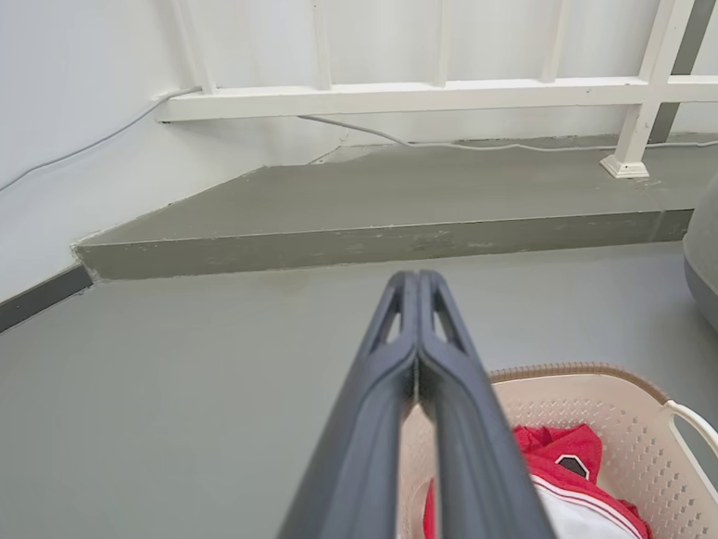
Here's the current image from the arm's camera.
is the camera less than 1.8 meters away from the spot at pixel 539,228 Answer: Yep
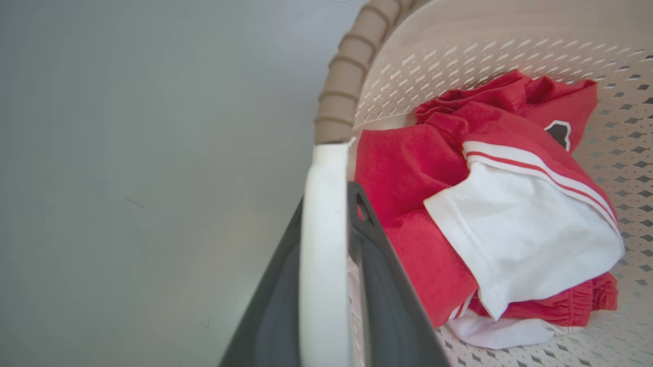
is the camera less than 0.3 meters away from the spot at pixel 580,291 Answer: Yep
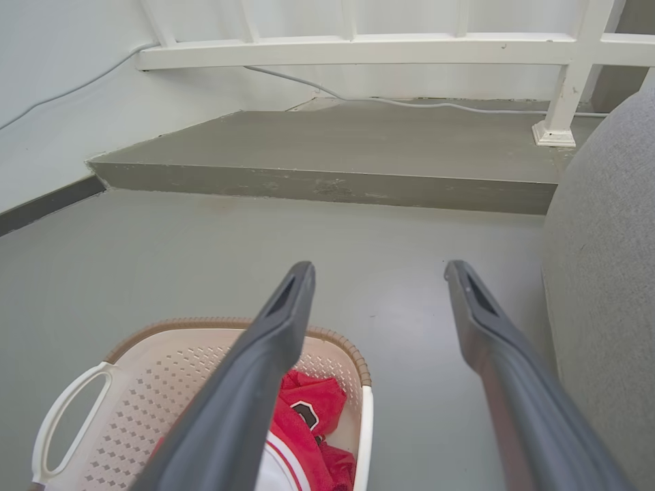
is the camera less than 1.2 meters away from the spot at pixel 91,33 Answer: Yep
